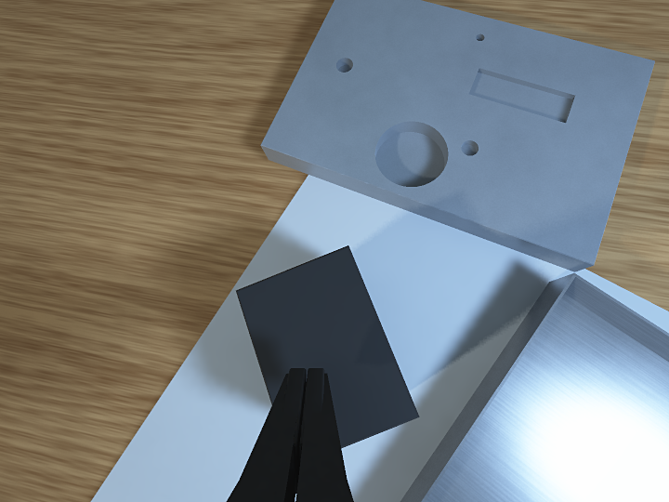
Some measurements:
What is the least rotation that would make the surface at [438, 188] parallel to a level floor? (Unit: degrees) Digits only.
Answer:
0
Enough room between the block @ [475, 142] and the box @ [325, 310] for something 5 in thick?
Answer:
No
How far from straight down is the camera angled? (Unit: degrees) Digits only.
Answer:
15
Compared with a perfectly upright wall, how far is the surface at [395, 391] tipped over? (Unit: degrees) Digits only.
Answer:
90
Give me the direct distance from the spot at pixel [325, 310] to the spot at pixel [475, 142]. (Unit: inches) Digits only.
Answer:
6
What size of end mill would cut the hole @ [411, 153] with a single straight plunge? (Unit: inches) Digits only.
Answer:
2
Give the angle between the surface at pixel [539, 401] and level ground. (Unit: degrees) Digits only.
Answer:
0
